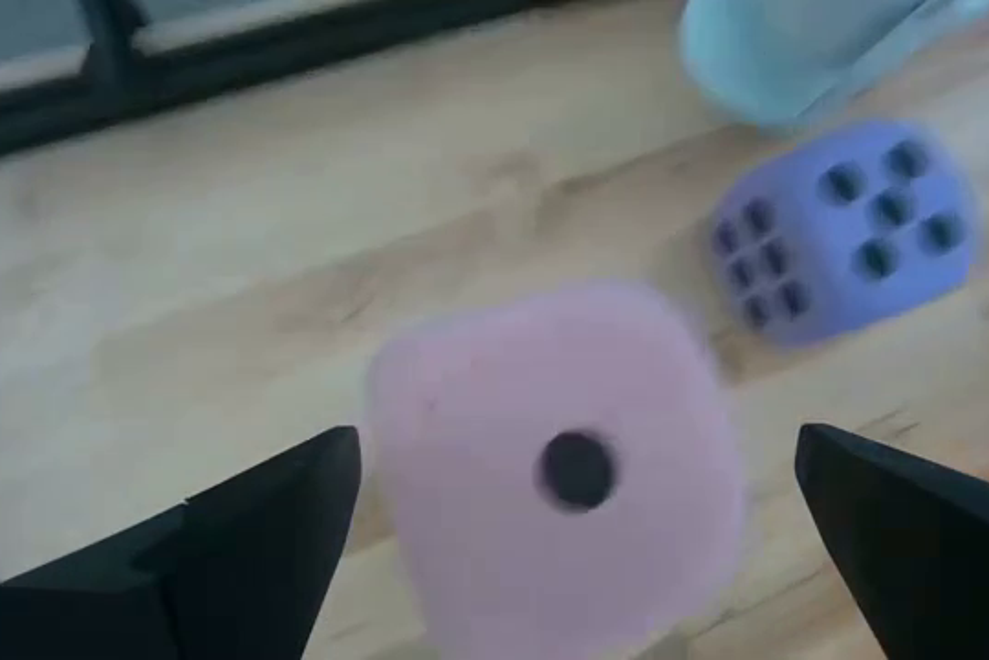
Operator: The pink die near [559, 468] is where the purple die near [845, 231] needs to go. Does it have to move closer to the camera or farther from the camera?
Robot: closer
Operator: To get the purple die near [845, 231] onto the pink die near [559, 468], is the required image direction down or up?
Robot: down
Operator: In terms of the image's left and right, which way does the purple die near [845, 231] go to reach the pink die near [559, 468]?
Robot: left
